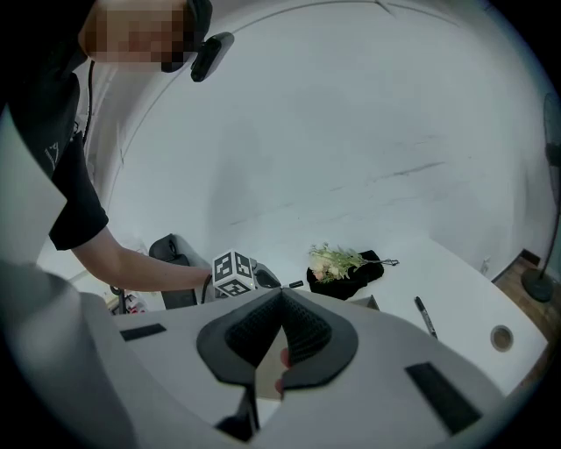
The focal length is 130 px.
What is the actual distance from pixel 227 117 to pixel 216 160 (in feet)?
0.702

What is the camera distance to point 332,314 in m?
0.064

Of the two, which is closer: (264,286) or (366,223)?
(264,286)

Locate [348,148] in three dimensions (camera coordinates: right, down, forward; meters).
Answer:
(0.246, -0.275, 0.419)

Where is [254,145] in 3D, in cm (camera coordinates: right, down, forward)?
(-11.3, -32.7, 49.9)

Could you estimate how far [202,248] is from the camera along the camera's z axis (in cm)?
74.2

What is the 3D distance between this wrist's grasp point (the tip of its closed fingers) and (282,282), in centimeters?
59.9

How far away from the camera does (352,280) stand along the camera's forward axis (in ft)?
1.276

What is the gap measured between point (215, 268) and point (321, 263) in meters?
0.350

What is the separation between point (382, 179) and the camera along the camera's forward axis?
1.363ft

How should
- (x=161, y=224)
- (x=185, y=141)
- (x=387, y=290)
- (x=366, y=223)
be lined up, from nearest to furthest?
(x=387, y=290) < (x=366, y=223) < (x=185, y=141) < (x=161, y=224)

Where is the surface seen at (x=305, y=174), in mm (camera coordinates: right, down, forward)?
(92, -189, 485)

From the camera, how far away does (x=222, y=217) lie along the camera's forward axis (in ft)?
2.090

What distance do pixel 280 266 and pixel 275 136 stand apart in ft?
1.891

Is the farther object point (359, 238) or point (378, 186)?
point (359, 238)

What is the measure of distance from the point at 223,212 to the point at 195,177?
260mm

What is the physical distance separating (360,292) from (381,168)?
44.8cm

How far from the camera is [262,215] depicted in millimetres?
577

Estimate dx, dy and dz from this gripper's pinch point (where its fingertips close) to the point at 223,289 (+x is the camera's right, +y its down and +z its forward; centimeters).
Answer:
(-11.5, 8.6, 13.9)

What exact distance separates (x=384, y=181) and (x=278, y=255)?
1.801 feet

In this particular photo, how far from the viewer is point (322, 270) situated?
17.74 inches

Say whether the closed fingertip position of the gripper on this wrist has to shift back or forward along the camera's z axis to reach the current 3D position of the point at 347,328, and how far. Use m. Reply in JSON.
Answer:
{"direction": "back", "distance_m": 0.055}

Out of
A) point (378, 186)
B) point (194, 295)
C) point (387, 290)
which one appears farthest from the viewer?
point (194, 295)

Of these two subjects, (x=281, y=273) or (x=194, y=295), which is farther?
(x=194, y=295)

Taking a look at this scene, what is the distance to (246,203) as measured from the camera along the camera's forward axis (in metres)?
0.581

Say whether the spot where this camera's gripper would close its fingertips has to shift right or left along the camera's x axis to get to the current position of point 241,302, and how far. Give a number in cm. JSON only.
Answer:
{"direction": "left", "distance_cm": 2.0}

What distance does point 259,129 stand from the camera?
475 mm
